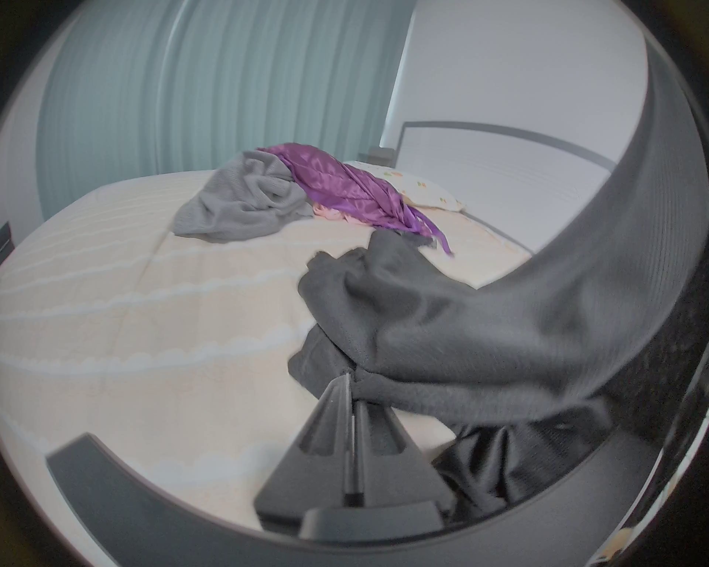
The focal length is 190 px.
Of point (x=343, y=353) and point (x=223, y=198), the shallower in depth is point (x=343, y=353).
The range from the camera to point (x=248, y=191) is 23.7cm.
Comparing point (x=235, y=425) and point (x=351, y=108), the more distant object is point (x=351, y=108).
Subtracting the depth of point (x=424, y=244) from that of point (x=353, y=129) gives 91.0cm.
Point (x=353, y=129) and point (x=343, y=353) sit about 170.7cm from each other.
